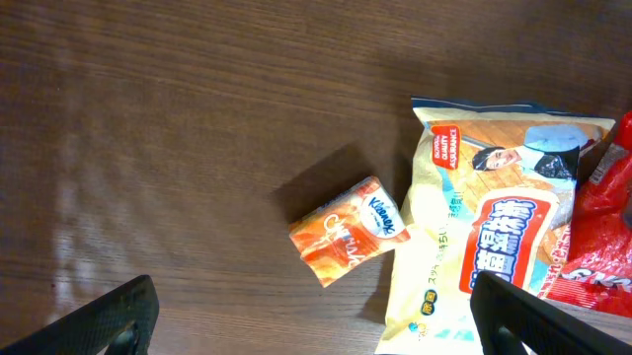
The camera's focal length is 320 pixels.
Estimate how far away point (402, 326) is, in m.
0.245
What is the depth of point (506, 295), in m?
0.080
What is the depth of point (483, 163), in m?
0.208
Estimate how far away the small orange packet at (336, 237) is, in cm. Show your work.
Actual span ≈ 7.7 cm
Edge pixels: (301, 258), (395, 204)
Span in pixels = √((395 - 301)² + (258 - 204)²) = 108 px
Depth = focal length · actual span / span in pixels = 320 · 7.7 / 108 = 22.8 cm
